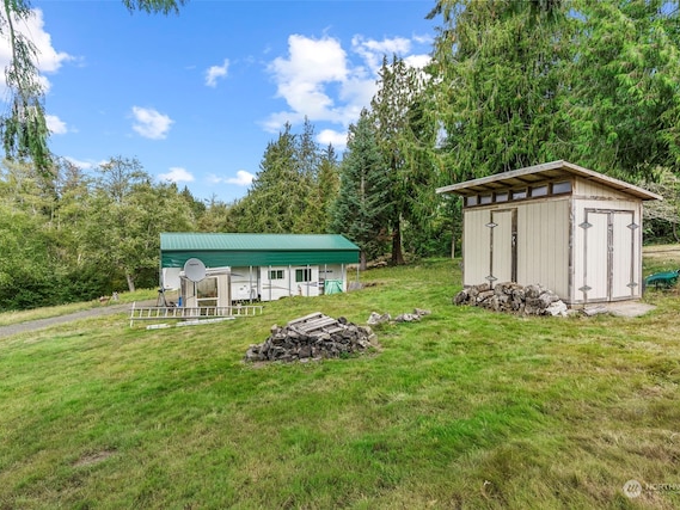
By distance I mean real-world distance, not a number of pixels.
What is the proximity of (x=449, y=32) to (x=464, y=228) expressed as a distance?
30.3 ft

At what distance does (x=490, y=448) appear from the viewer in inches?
104

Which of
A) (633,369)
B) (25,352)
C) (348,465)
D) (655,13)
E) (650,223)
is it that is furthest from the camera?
(650,223)

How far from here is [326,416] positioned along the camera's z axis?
3.43 metres

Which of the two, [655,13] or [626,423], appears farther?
[655,13]

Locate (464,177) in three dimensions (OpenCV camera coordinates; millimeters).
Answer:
(5568, -3507, 15324)

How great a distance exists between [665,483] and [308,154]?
3604 centimetres

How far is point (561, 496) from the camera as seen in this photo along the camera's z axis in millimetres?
2074

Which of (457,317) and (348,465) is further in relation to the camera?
(457,317)

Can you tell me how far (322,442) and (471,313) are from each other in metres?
5.75

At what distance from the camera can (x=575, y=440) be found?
8.82 ft

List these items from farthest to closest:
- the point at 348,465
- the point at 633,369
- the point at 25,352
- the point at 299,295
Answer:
the point at 299,295 > the point at 25,352 > the point at 633,369 > the point at 348,465

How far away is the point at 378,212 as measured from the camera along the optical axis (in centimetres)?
2165

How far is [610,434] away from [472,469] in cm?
126

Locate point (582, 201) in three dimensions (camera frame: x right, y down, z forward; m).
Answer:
(5.25, -1.17, 7.47)

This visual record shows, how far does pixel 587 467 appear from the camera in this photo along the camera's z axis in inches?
90.9

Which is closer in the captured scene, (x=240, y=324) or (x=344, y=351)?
(x=344, y=351)

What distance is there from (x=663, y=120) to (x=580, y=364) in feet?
28.0

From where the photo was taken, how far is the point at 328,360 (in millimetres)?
5224

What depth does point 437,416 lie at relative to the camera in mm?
3214

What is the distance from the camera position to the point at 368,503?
2.16 metres

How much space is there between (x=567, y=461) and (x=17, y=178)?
113ft

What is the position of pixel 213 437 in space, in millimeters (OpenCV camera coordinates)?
(-1216, 1746, 3177)
